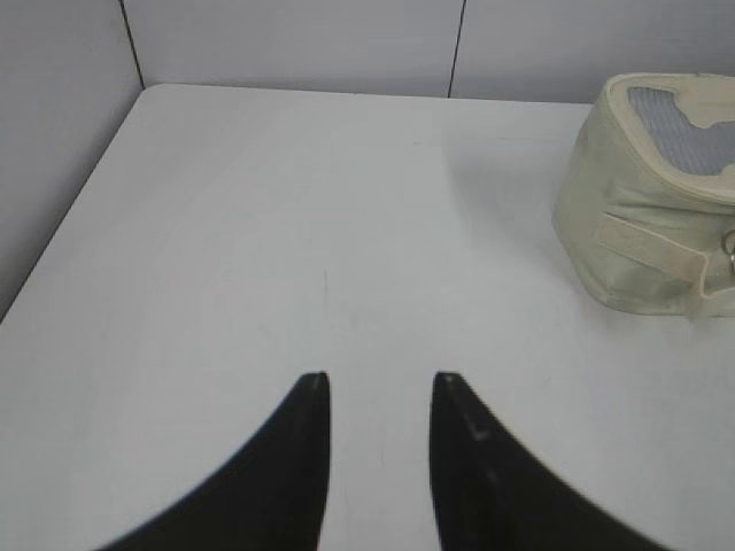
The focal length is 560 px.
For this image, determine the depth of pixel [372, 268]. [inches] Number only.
19.4

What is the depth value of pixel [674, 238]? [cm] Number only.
40.3

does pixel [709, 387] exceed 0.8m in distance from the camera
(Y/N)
N.

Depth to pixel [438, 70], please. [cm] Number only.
70.9

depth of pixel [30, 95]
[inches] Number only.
18.9

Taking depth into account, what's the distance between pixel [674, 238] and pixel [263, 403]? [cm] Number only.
31.3

